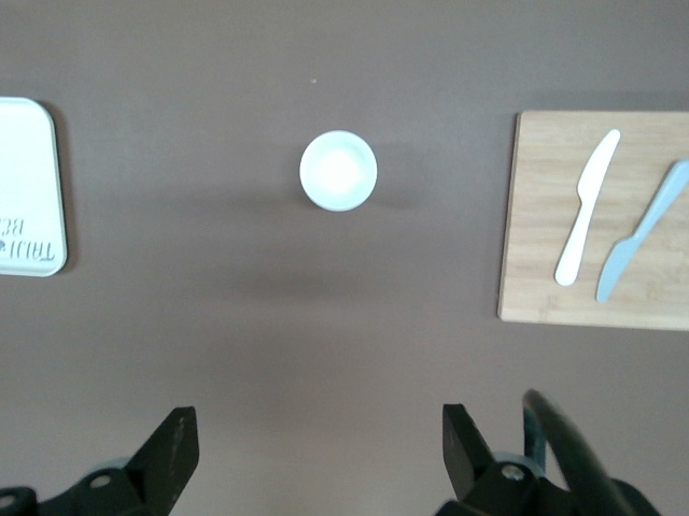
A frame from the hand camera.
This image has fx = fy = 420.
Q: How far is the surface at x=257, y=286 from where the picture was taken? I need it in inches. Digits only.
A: 20.7
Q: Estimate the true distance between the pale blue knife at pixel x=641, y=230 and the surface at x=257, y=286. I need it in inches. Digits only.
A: 17.6
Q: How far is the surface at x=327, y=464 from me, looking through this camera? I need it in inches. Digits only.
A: 22.4
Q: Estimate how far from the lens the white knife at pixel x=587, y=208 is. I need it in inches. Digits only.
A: 17.9
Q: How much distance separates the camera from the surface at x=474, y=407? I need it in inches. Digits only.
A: 20.9
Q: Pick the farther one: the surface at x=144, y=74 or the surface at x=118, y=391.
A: surface at x=118, y=391
